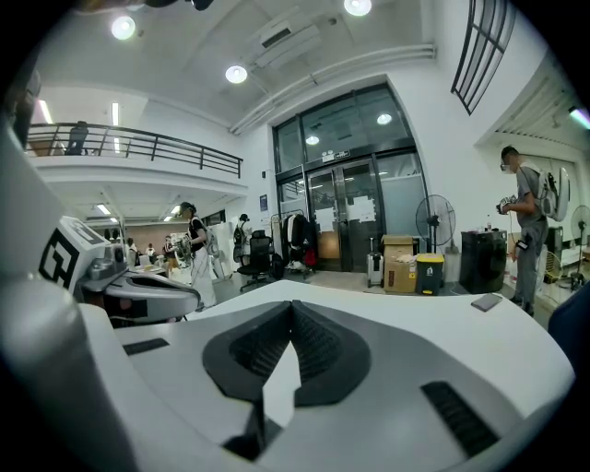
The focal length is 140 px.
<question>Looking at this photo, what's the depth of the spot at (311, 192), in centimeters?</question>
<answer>approx. 337.5 centimeters</answer>
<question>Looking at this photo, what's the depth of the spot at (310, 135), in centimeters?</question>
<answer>approx. 334.0 centimeters</answer>
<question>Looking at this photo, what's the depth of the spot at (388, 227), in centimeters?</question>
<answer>approx. 248.9 centimeters</answer>
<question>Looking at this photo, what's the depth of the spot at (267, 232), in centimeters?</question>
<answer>approx. 380.9 centimeters</answer>
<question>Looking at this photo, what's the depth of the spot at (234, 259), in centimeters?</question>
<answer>approx. 318.1 centimeters</answer>
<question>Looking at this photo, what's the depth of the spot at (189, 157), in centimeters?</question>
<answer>approx. 295.0 centimeters</answer>
